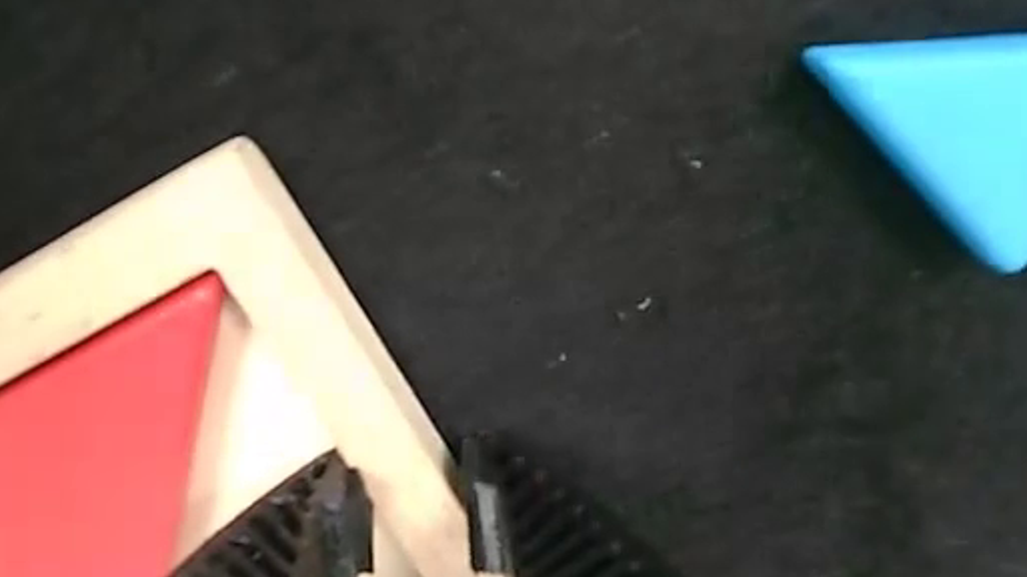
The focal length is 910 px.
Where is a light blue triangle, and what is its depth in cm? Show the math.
Position in the image: (999, 129)
Endpoints: (958, 36), (969, 250)
Size in pixels = sqrt((969 - 958)^2 + (250 - 36)^2) = 214 px
Real size: about 2.5 cm
Depth = focal length * real size / size in pixels = 910 * 2.5 / 214 = 10.6 cm
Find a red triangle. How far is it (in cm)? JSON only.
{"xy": [15, 479], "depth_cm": 12.3}
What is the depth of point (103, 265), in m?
0.11
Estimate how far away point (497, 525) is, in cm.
11.2
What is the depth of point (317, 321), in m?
0.11
